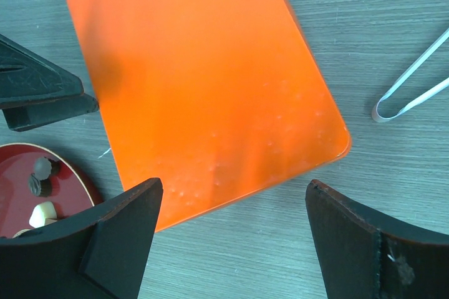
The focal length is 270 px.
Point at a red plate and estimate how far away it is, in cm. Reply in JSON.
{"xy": [5, 199], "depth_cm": 37.9}
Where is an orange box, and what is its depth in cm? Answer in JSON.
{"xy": [222, 118], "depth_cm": 22.5}
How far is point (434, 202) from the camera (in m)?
0.237
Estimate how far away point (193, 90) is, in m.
0.235
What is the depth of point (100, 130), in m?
0.346
